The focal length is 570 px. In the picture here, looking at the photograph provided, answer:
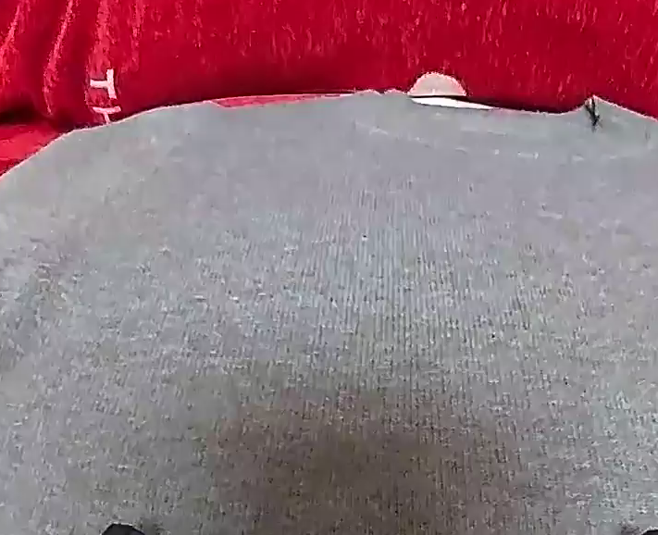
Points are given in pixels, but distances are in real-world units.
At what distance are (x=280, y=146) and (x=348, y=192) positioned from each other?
0.059 meters

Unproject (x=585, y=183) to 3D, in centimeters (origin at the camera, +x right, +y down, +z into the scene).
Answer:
(11.1, -4.0, 23.4)

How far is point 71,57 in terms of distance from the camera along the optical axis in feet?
1.294

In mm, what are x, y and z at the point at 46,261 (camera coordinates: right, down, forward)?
(-103, -6, 193)

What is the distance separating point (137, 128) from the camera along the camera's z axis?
299 millimetres

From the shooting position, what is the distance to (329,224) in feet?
0.676

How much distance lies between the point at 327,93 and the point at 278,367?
27.9 cm

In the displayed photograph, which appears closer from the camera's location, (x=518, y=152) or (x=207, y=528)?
(x=207, y=528)

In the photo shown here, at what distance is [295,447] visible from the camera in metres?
0.126

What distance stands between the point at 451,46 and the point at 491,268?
212 mm

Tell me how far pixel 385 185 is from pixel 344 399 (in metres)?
0.117

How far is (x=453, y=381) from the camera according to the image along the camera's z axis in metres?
0.140

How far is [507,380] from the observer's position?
0.139 m

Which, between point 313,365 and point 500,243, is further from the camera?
point 500,243

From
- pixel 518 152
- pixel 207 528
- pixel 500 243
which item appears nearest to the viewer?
pixel 207 528

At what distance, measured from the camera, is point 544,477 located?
114 millimetres

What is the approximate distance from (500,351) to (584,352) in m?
0.025

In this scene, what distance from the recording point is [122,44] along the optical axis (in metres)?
0.382

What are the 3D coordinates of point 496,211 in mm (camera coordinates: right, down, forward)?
(63, -23, 212)

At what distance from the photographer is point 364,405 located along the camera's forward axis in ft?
0.443

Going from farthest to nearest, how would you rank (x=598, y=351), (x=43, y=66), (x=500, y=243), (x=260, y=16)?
(x=43, y=66)
(x=260, y=16)
(x=500, y=243)
(x=598, y=351)

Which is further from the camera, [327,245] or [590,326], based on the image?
[327,245]

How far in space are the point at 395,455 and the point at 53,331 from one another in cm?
11.1
